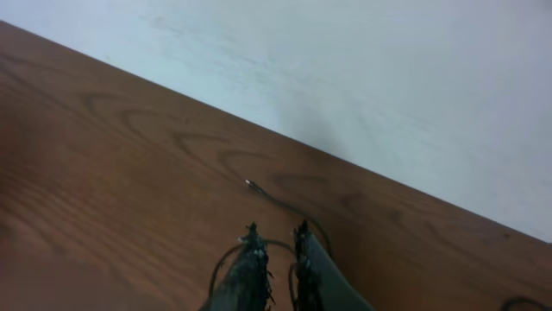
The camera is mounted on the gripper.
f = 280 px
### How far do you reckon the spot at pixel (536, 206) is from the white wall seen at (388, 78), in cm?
It's about 38.2 centimeters.

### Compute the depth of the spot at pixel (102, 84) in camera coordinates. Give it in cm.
I'd say 56.0 centimeters.

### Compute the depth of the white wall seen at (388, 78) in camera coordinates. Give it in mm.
417 millimeters or so.

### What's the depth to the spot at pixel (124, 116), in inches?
Estimated at 20.7 inches.

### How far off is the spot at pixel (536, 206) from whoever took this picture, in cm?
It's about 50.6 centimeters away.

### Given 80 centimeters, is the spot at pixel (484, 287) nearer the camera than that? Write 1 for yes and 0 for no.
1

